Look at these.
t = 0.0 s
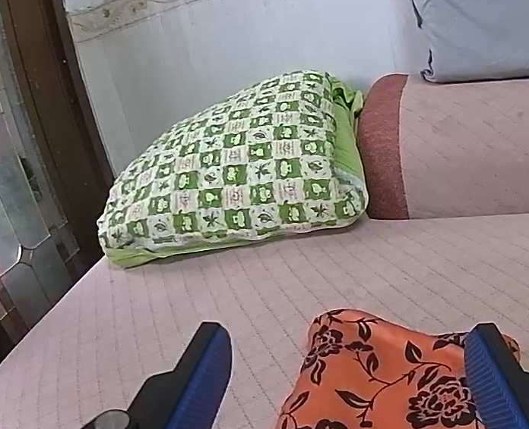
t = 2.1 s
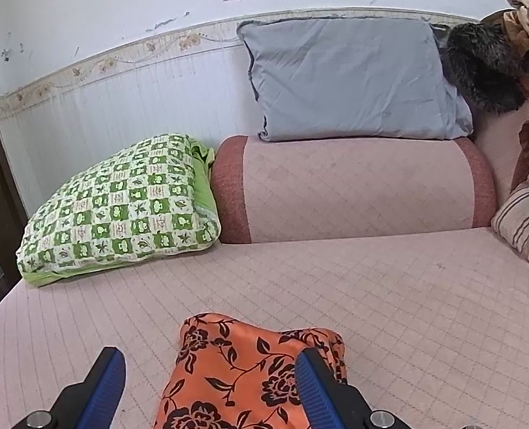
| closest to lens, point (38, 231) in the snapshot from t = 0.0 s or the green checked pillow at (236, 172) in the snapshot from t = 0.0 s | green checked pillow at (236, 172) in the snapshot from t = 0.0 s |
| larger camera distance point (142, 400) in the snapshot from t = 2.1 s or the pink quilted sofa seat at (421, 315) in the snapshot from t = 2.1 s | pink quilted sofa seat at (421, 315) in the snapshot from t = 2.1 s |
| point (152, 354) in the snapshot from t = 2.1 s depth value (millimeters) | 501 |
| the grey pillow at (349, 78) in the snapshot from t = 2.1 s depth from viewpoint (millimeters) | 883 |
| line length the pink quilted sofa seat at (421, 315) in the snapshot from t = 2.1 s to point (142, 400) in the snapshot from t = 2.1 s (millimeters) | 485 |
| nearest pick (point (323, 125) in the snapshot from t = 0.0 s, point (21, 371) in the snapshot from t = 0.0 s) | point (21, 371) in the snapshot from t = 0.0 s |
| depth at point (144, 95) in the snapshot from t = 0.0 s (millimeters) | 1404 |
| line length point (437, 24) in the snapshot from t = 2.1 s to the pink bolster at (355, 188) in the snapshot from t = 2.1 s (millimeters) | 693 |
